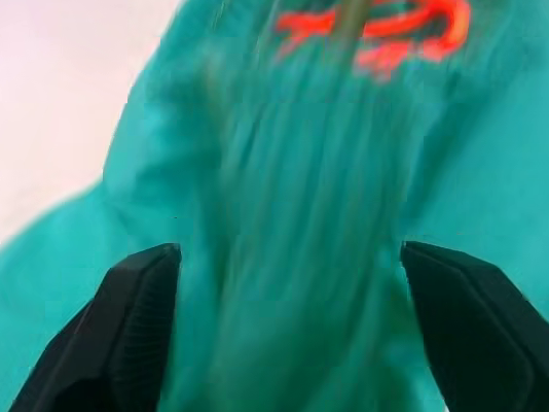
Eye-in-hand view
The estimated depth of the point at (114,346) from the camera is 61 millimetres.
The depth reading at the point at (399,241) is 99 millimetres.
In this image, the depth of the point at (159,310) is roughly 80 millimetres.
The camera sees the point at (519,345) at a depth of 62 millimetres.
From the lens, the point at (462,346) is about 75 millimetres away.
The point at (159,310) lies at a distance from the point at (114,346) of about 19 millimetres.
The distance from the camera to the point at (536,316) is 66 millimetres.
